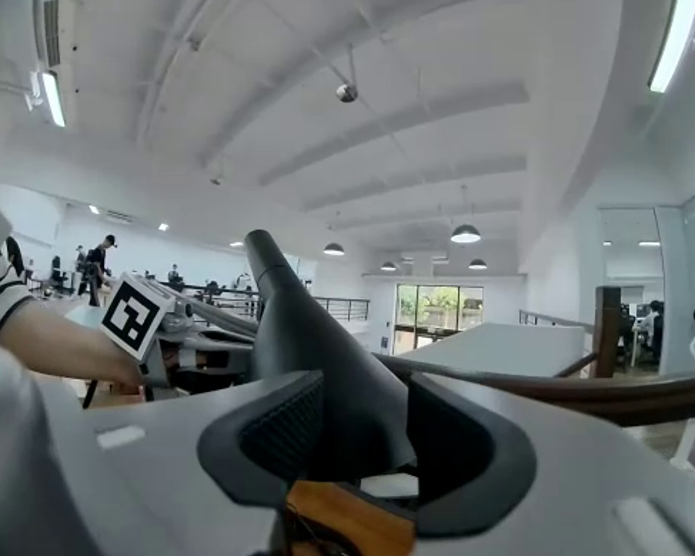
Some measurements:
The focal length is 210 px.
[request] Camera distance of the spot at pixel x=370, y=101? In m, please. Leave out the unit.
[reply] 2.39
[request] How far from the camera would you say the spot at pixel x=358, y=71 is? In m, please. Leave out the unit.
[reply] 1.93
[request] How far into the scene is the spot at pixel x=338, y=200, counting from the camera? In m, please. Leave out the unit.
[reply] 5.01
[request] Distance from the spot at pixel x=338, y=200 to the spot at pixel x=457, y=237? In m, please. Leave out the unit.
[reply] 2.93
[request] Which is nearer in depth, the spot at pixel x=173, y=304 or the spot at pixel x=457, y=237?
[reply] spot at pixel x=173, y=304
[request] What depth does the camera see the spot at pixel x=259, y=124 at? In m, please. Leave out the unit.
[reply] 2.91
